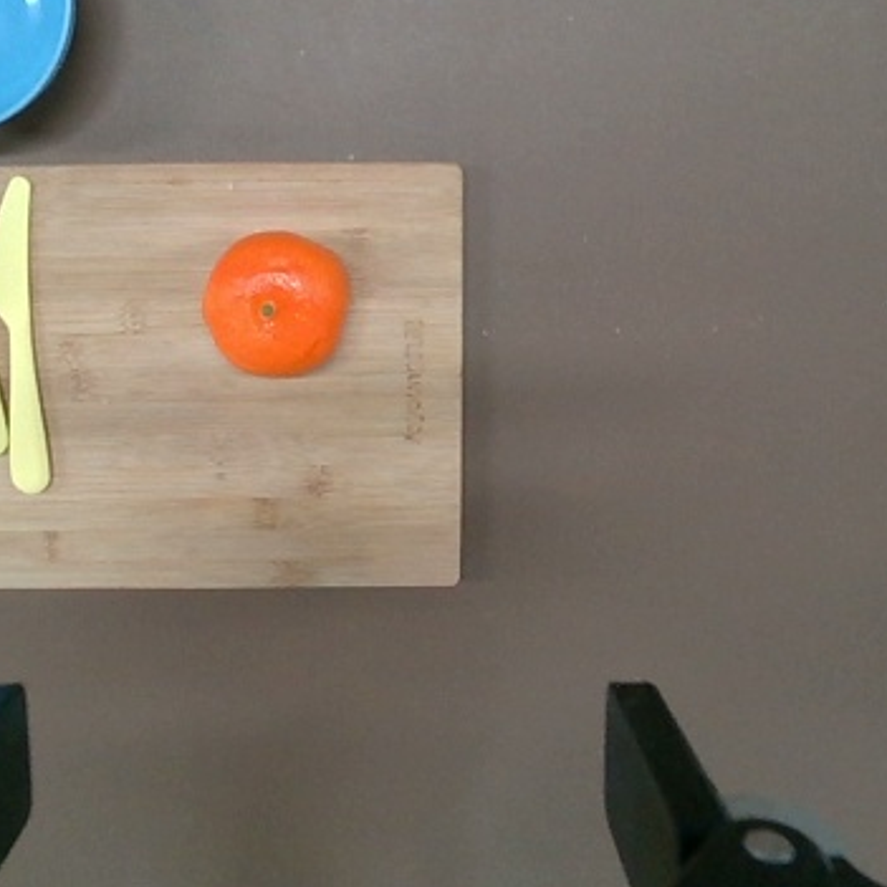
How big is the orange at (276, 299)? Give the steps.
Real span ≈ 7.2 cm
Edges: (259, 372), (293, 232)
Apparent span = sqrt((293 - 259)^2 + (372 - 232)^2) = 144 px
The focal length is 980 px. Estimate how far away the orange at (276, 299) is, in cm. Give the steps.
Depth = focal length * real span / apparent span = 980 * 7.2 / 144 = 49.0 cm
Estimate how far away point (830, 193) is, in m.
0.541
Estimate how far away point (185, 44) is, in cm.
52.4
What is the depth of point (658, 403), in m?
0.559
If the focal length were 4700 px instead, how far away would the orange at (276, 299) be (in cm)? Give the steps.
Depth = focal length * real span / apparent span = 4700 * 7.2 / 144 = 235.0 cm
